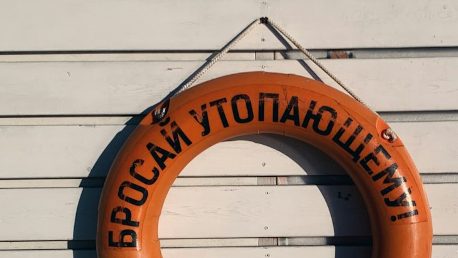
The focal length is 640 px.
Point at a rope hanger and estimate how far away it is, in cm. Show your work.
Pixel: (241, 36)
Edges: (177, 90), (357, 95)
Apparent size = sqrt((357 - 177)^2 + (95 - 90)^2) = 180 px
Real size: about 40.2 cm
Depth = focal length * real size / apparent size = 640 * 40.2 / 180 = 142.9 cm
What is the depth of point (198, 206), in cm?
146.6
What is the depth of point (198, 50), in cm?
144.8
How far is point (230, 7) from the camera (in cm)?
144.0
